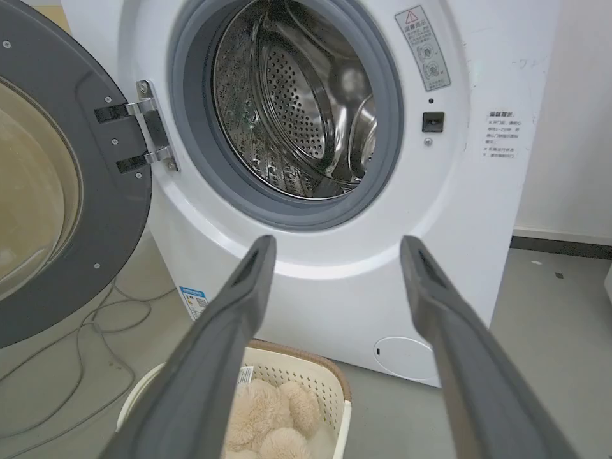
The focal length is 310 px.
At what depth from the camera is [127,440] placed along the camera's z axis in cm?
5.6

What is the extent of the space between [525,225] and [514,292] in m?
0.207

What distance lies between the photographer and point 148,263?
108.9 centimetres

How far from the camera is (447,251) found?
386 millimetres

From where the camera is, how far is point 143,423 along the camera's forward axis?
0.059 meters

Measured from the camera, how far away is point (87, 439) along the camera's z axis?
589 millimetres

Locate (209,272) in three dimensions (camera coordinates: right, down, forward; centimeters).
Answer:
(-18.6, 8.2, 62.5)

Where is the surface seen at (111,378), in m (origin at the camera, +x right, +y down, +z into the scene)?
(-0.420, 0.323, 0.704)

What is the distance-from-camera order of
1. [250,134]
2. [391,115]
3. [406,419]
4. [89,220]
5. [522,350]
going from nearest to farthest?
[391,115], [89,220], [406,419], [522,350], [250,134]

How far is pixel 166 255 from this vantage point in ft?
2.151

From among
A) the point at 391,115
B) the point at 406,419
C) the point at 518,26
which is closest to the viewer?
the point at 518,26

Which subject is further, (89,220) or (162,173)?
(162,173)

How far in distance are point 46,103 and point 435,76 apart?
46.1cm

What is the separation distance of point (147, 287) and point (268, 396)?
657 mm

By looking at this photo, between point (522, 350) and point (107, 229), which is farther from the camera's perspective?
point (522, 350)

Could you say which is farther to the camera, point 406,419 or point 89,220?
point 406,419

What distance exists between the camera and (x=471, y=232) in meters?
0.360

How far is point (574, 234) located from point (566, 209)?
80 millimetres

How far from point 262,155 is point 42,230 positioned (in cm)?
45.7

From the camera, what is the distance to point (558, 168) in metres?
0.708

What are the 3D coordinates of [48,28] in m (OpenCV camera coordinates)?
(-0.303, -0.237, 0.375)

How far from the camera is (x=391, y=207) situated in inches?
16.06

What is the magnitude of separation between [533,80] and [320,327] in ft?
1.564
